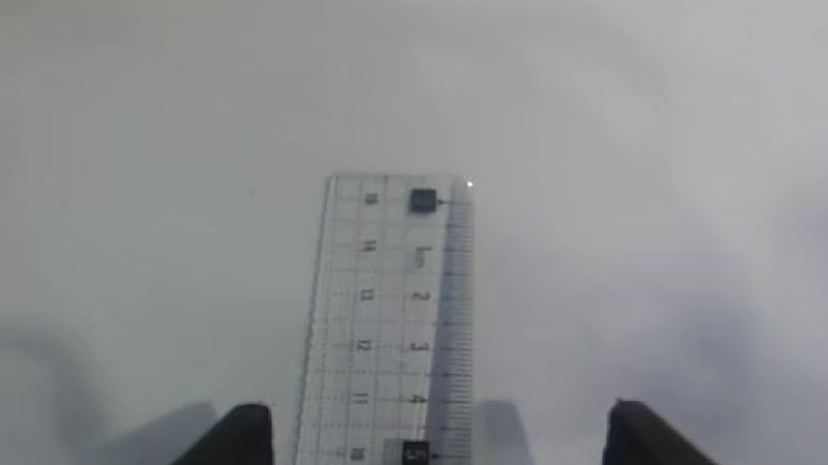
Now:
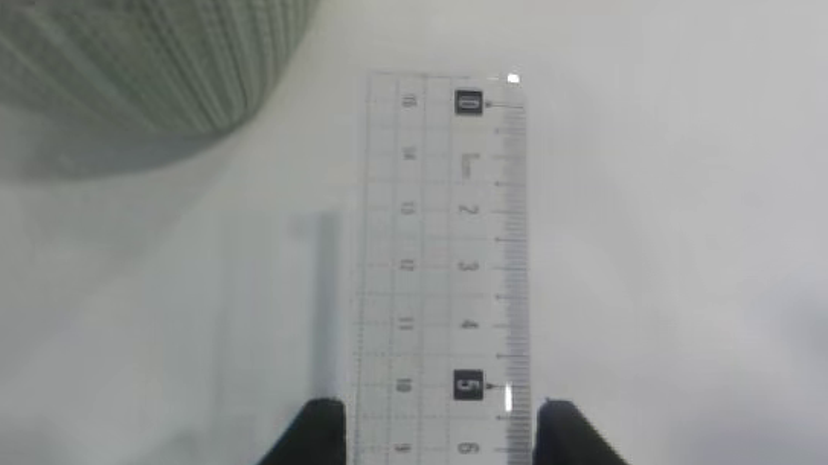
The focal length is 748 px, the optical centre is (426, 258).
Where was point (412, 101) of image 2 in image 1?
moved
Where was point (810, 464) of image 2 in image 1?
[808, 363]
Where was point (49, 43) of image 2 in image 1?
out of view
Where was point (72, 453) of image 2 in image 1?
out of view
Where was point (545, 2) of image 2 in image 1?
out of view
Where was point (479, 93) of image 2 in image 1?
moved
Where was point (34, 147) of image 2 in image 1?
out of view
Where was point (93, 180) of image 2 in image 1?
out of view
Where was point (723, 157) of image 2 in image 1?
out of view
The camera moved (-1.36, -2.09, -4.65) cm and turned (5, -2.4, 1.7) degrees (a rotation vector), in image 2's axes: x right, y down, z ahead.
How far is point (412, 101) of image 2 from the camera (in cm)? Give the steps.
Same point in image 1: it moved, so can't triangulate
Estimated depth ≈ 13.5 cm
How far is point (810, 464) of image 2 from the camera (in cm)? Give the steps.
Same point in image 1: (808, 363)
Lens distortion: small
Corrected for the turn = (808, 363) rotated by (-5, 2.4, -1.7) degrees = (859, 421)
Disparity in x = 859 - 810 = 49 px
Pixels from centre = 859 - 426 = 433 px
Depth = (focal length * move right - pixels from centre * move ahead) / disparity = (748 * (-1.36) - 433 * (-4.65)) / 49 = (-1017.28 - (-2013.45)) / 49 = 996.17 / 49 = 20.3 cm
